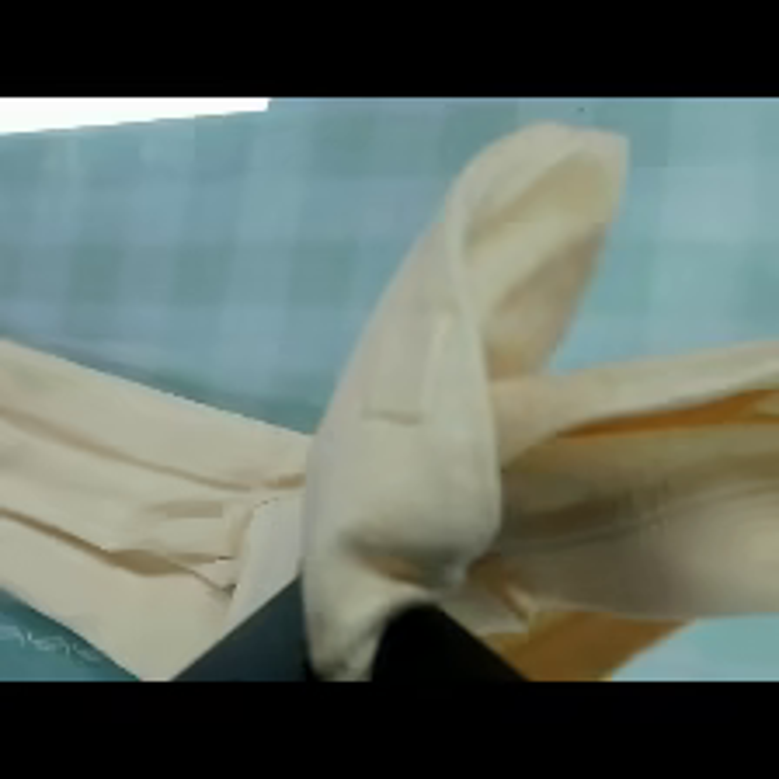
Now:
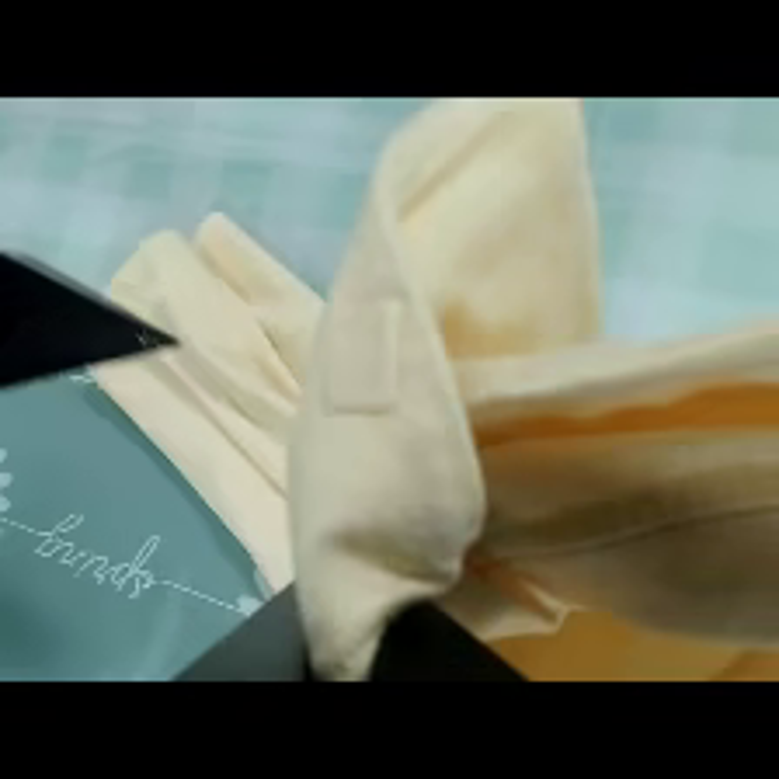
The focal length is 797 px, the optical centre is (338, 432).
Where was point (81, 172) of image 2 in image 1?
out of view
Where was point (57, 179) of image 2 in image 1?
out of view
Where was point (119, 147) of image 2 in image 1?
out of view
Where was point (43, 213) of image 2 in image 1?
out of view
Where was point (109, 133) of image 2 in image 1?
out of view
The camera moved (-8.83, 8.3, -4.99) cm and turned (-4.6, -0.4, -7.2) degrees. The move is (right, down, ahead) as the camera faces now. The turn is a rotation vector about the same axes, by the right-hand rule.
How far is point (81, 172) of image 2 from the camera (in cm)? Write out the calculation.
In image 1: out of view, so can't triangulate
Estimated depth ~ 59.3 cm
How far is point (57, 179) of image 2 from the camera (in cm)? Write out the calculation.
In image 1: out of view, so can't triangulate
Estimated depth ~ 60.1 cm
